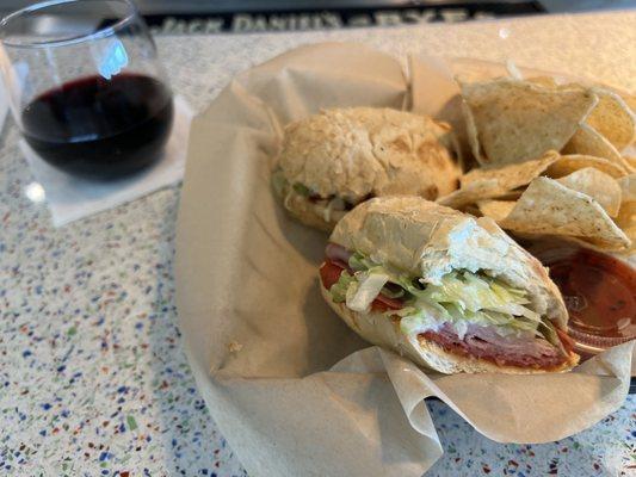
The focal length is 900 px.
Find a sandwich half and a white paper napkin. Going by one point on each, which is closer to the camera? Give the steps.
Sandwich half: at (444, 290), depth ≈ 38.9 cm
White paper napkin: at (113, 191), depth ≈ 57.4 cm
Depths: 38.9 < 57.4
Closer: sandwich half
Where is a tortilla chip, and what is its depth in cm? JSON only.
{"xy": [522, 118], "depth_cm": 50.2}
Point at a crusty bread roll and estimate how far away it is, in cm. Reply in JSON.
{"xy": [433, 259], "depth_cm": 38.7}
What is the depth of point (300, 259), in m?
0.52
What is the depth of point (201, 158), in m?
0.53
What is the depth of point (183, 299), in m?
0.45
